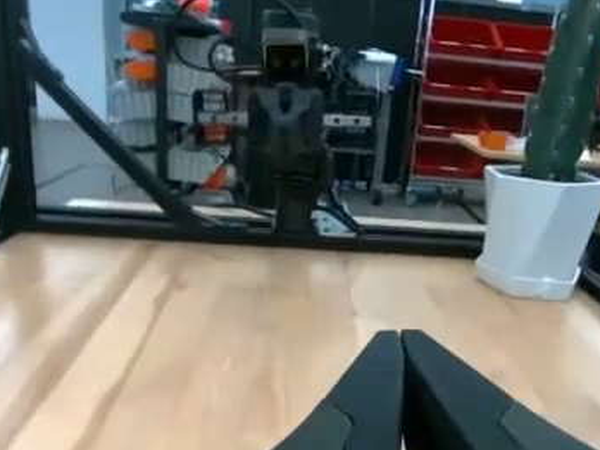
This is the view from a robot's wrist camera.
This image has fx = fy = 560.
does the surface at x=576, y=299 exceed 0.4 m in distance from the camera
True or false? True.
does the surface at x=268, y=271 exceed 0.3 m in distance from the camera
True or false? True.
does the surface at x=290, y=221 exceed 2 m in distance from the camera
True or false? False.
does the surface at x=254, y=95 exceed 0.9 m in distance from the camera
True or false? False.
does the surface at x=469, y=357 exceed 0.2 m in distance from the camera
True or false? True.
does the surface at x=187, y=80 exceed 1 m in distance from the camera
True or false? True.
